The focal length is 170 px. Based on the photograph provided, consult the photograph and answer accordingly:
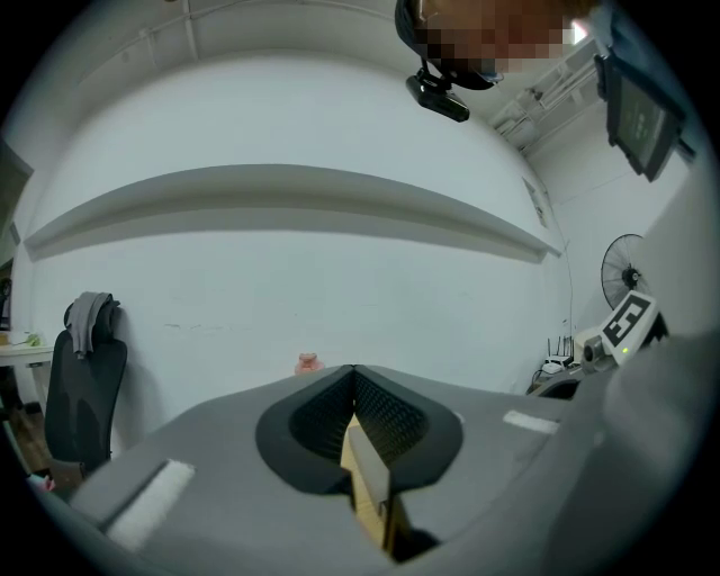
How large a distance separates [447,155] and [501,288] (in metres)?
0.88

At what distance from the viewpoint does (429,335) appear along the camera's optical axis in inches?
27.61

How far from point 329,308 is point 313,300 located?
6.2cm

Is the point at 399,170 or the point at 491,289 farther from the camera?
the point at 491,289

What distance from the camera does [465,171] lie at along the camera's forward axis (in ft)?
2.44

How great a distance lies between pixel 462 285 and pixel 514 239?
812 mm

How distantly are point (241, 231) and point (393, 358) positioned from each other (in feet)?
2.47

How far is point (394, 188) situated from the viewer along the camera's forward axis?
1.971 ft

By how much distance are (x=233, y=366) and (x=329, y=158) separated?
77.7 cm

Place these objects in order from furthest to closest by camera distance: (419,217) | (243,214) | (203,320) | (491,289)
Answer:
1. (491,289)
2. (419,217)
3. (243,214)
4. (203,320)

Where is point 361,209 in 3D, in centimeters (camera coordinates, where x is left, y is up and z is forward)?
(-1.1, 32.6, 68.9)

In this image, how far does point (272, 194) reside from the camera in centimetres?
57.7

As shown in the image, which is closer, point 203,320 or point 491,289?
point 203,320

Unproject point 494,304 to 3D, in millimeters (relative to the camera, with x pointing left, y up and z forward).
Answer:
(-838, -114, 885)

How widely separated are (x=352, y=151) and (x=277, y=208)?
357 millimetres

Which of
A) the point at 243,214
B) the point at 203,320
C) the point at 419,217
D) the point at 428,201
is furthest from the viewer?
the point at 419,217

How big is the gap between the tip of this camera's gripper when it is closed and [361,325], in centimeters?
51.5

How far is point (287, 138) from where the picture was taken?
18.21 inches

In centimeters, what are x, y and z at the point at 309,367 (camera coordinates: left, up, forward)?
(12.7, -21.1, 40.4)

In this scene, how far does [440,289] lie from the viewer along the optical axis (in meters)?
0.75

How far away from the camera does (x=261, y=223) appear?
0.56m

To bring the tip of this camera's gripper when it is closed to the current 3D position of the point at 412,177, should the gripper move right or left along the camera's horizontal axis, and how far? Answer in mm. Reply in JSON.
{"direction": "right", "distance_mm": 205}

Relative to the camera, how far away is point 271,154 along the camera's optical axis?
43.6 cm

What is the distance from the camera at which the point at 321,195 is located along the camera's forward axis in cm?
62.3

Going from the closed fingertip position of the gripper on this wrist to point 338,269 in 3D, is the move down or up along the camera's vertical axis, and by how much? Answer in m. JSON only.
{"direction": "up", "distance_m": 0.115}

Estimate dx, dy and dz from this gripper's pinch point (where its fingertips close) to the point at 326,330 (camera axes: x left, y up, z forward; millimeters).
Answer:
(121, -101, 466)

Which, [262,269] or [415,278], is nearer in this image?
[262,269]
